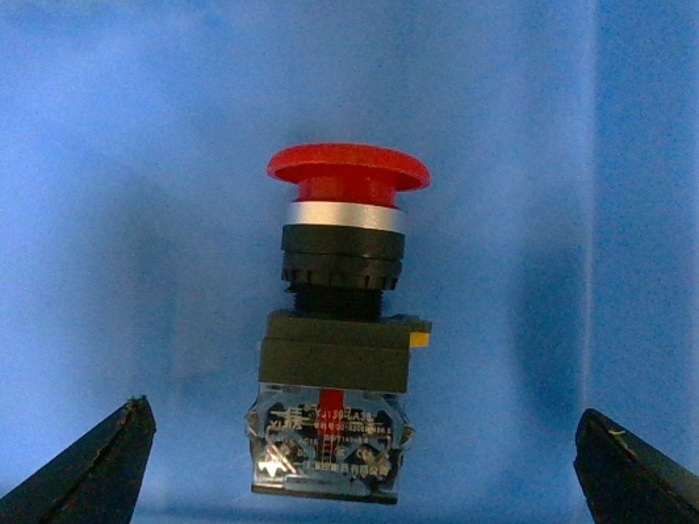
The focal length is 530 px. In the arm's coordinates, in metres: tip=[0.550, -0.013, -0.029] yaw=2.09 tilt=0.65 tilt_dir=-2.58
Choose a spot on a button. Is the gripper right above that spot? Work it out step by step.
Button: pixel (339, 332)
Going straight down, the gripper lands at: (350, 399)
Error right in the image ≈ -0.002 m
Error up in the image ≈ 0.014 m
Image right, in the arm's axes = (cos(yaw), sin(yaw)) = (cos(2.09), sin(2.09)) = (-0.496, 0.868)
Image up, in the arm's axes = (-sin(yaw), cos(yaw)) = (-0.868, -0.496)
Move = error right * image right + error up * image up = -0.002 * (-0.496, 0.868) + 0.014 * (-0.868, -0.496) = (-0.011, -0.009) m
Target = tip + move = (0.550, -0.013) + (-0.011, -0.009) = (0.539, -0.022) m
Distance to move = sqrt((-0.011)^2 + (-0.009)^2) = 0.014 m
Lined up (within 0.02 m)? 0.014 < 0.02, so yes
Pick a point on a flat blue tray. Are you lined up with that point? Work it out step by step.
Flat blue tray: pixel (45, 234)
Going straight down, the gripper lands at: (350, 399)
Error right in the image ≈ -0.084 m
Error up in the image ≈ 0.041 m
Image right, in the arm's axes = (cos(yaw), sin(yaw)) = (cos(2.09), sin(2.09)) = (-0.496, 0.868)
Image up, in the arm's axes = (-sin(yaw), cos(yaw)) = (-0.868, -0.496)
Move = error right * image right + error up * image up = -0.084 * (-0.496, 0.868) + 0.041 * (-0.868, -0.496) = (0.006, -0.093) m
Target = tip + move = (0.550, -0.013) + (0.006, -0.093) = (0.556, -0.106) m
Distance to move = sqrt(0.006^2 + (-0.093)^2) = 0.093 m
Lined up (within 0.02 m)? 0.093 >= 0.02, so no
